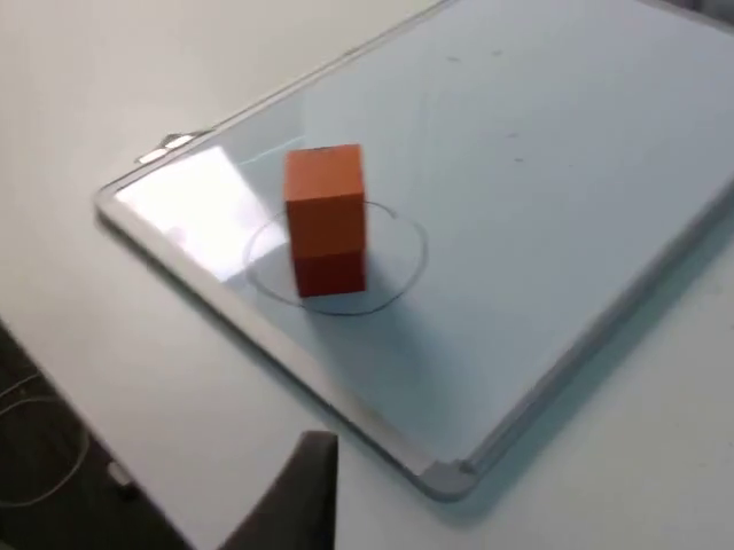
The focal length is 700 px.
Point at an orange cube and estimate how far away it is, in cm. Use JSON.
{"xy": [325, 183], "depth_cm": 42.8}
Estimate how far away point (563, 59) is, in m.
0.69
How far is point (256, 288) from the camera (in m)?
0.51
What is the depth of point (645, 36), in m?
0.71
